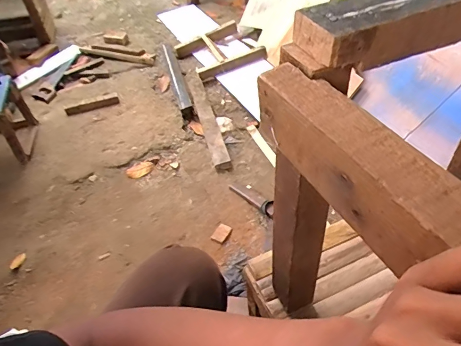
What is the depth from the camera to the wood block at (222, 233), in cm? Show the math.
Edge pixels: (228, 225), (215, 241)
Real size parallel to the image plane ≈ 6.0 cm
Size in the image = √((228 − 215)² + (241 − 225)²) = 21 px
Focal length ≈ 370 px
Depth = focal length × real size ÷ size in the image = 370 × 6.0 ÷ 21 = 105.7 cm
